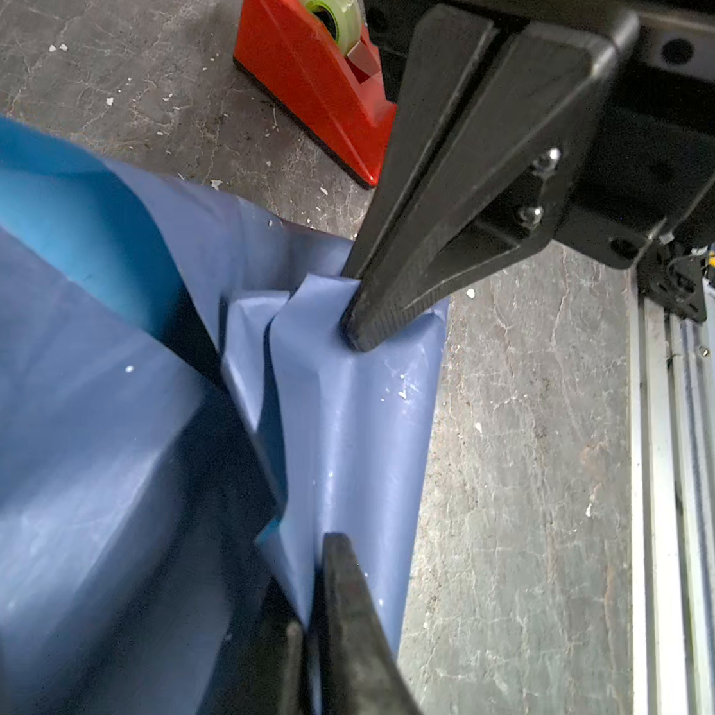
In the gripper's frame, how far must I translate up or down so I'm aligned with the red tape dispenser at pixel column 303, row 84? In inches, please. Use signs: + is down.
-4
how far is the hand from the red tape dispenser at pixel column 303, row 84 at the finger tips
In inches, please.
12
